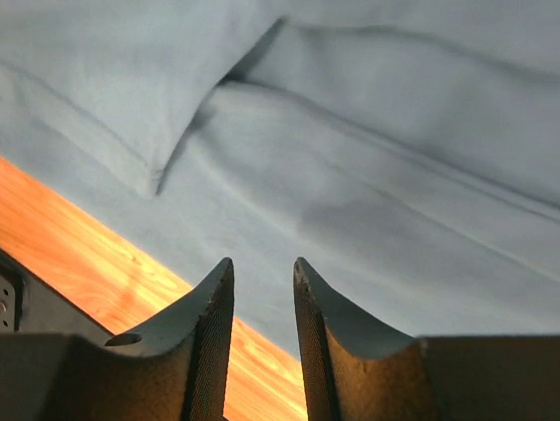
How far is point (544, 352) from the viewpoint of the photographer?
0.034 metres

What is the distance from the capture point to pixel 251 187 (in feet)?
0.627

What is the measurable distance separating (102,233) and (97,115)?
0.267 feet

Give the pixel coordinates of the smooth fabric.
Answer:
[371,129]

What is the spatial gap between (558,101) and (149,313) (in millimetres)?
251

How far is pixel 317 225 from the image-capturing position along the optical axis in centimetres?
18.5

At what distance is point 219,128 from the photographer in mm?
186

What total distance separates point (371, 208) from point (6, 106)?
0.786ft

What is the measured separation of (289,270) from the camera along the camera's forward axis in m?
0.200

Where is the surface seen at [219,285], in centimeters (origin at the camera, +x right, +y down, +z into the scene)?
(-1.8, 2.2, 11.2)

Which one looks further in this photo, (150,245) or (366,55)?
(150,245)

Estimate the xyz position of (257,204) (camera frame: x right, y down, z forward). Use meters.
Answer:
(-0.011, -0.003, 0.194)

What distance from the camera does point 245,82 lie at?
17.4cm

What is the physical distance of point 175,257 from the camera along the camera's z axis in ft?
0.760

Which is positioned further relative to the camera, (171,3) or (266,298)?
(266,298)

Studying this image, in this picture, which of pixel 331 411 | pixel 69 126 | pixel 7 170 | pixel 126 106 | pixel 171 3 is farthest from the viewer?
pixel 7 170

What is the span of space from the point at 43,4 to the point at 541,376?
25.8 cm

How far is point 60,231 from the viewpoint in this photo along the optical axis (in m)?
0.272
